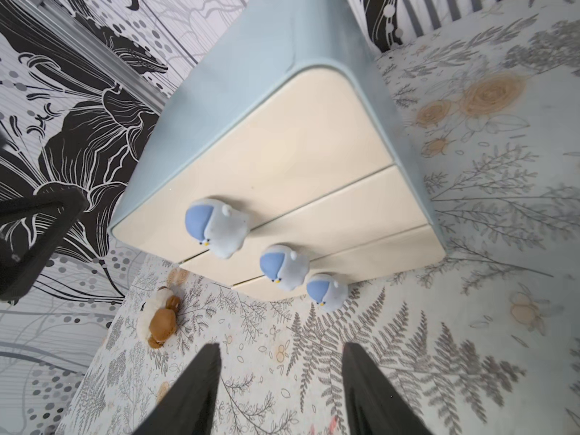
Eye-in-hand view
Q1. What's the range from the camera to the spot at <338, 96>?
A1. 8.2 centimetres.

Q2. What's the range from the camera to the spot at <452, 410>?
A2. 14.3 centimetres.

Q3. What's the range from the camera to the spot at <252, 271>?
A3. 18.7 centimetres.

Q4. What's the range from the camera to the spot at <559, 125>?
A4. 17.1 centimetres.

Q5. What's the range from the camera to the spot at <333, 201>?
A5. 12.3 centimetres.

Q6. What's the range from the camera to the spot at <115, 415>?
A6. 35.9 centimetres.

